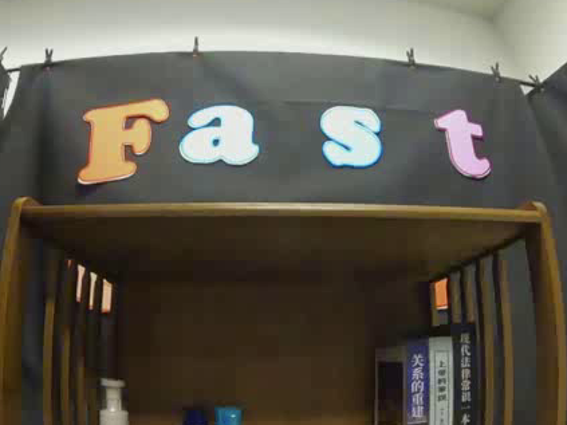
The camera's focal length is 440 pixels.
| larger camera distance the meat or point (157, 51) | can't see any meat |
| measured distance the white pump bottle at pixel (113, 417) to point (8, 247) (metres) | 0.34 |
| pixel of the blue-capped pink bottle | blue-capped pink bottle not visible |
